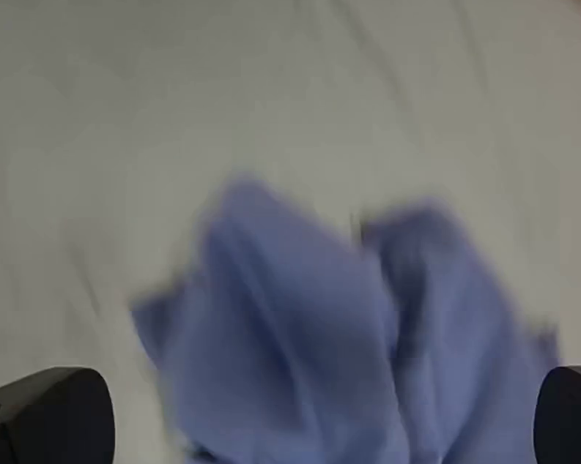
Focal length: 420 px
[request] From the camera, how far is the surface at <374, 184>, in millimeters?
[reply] 329 millimeters
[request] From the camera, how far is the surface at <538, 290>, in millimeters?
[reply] 288 millimeters
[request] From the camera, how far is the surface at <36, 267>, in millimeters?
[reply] 270 millimeters
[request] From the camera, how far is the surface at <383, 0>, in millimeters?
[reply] 492 millimeters
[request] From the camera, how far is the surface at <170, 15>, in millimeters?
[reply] 438 millimeters
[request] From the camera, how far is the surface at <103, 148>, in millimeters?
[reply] 329 millimeters
